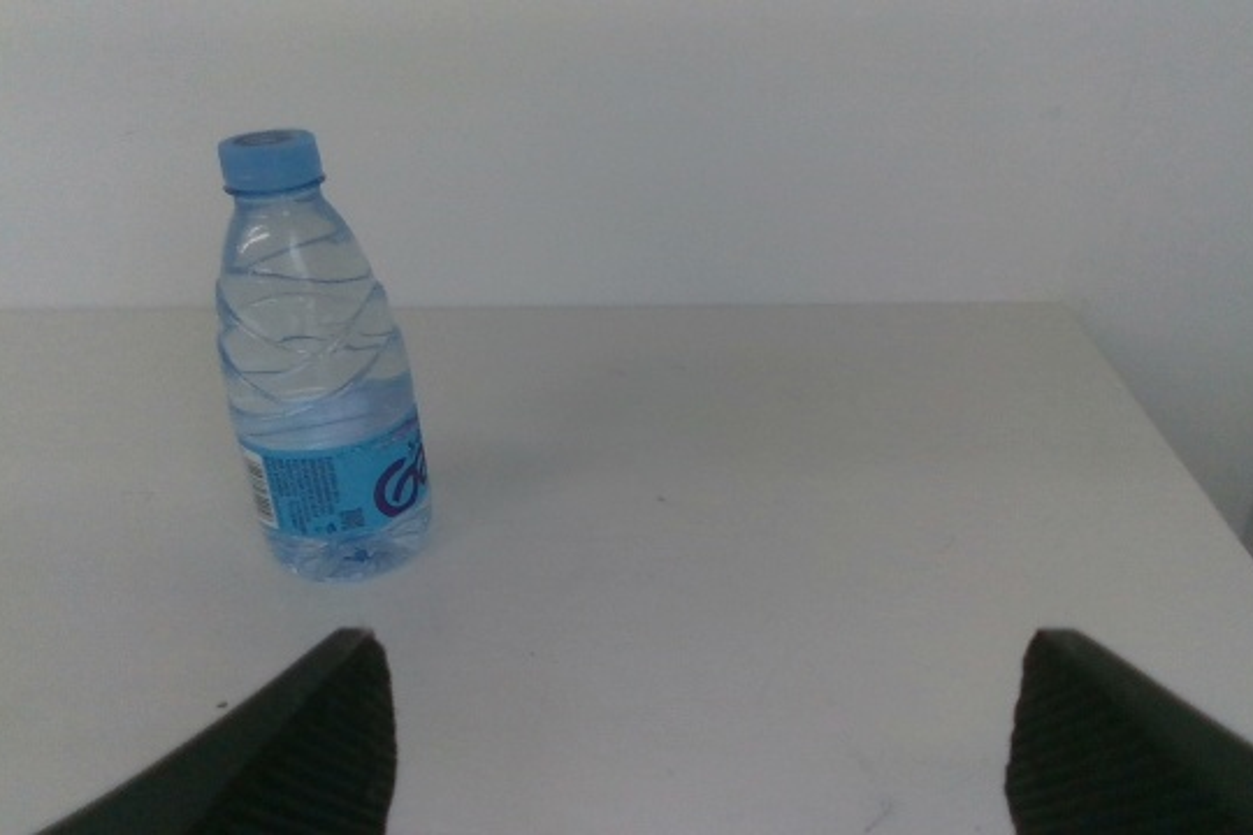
In real life, the bottle at <323, 360> is about 16.5 centimetres long.
